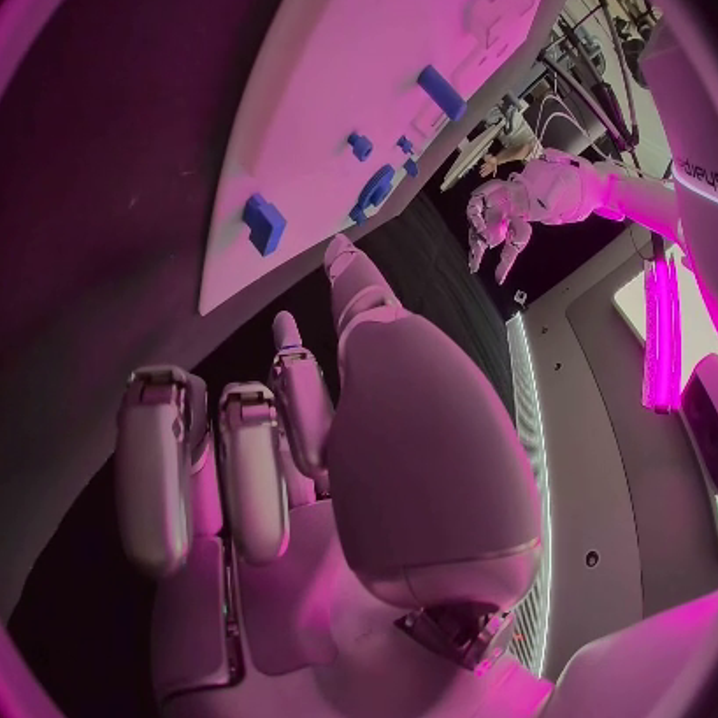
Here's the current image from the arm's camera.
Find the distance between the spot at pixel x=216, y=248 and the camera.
13.0 centimetres.
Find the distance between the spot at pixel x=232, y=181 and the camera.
10.0 centimetres.
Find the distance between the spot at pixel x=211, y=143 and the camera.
7.9 centimetres.
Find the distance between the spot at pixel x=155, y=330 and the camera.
13.0 centimetres.
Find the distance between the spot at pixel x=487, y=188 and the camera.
33.0 centimetres.
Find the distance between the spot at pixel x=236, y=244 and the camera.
14.5 centimetres.
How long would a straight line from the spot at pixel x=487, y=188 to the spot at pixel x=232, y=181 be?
39.8 centimetres.
